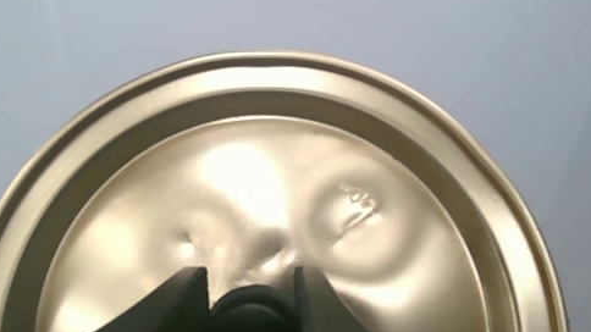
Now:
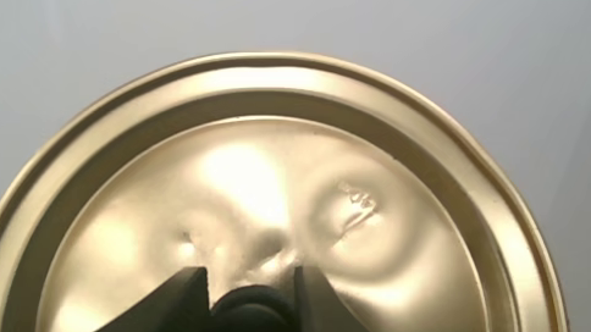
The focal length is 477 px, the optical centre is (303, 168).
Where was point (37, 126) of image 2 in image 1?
[36, 126]
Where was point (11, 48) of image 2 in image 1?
[10, 48]
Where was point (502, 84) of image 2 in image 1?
[502, 85]
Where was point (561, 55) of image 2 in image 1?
[560, 55]
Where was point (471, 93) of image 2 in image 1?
[471, 93]
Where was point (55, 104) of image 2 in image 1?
[54, 104]
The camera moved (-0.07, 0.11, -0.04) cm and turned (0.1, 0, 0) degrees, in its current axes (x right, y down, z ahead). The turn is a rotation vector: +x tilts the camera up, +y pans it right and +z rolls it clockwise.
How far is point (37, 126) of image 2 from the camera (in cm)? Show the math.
In image 1: (36, 126)
Lens distortion: small
Without the rotation = (36, 126) rotated by (-0.1, 0, 0) degrees = (36, 127)
Disparity in x = 36 − 37 = -1 px, too small to triangulate
Estimated depth ≈ 44.3 cm
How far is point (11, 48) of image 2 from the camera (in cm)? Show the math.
In image 1: (10, 48)
Lens distortion: small
Without the rotation = (10, 48) rotated by (-0.1, 0, 0) degrees = (10, 49)
Disparity in x = 10 − 11 = -1 px, too small to triangulate
Estimated depth ≈ 45.2 cm
